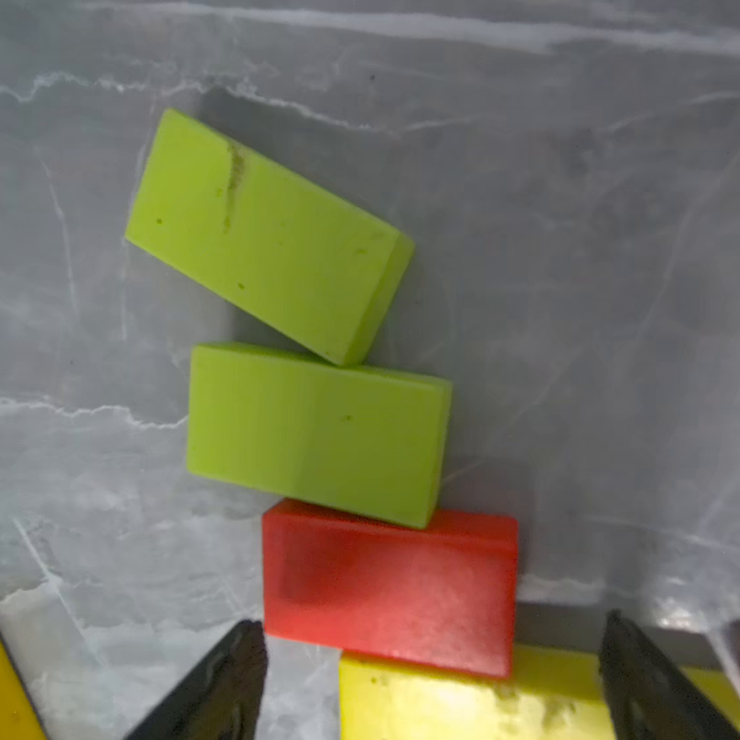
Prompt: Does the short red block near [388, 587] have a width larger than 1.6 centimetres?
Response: yes

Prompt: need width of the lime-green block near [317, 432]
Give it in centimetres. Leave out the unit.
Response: 3.1

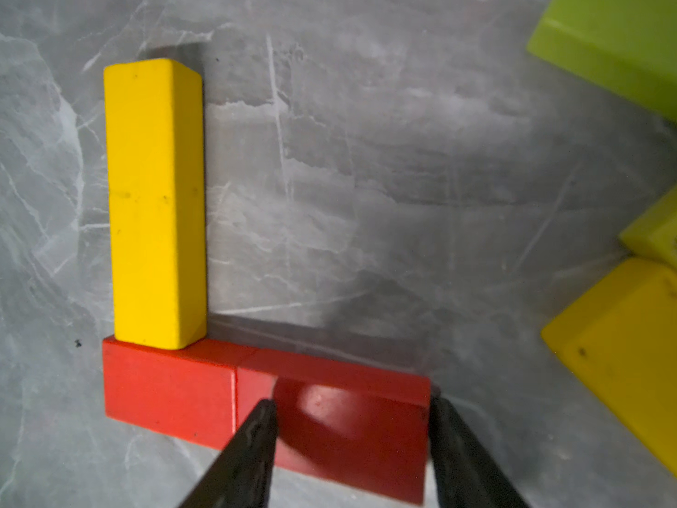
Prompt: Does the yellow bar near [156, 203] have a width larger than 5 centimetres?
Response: no

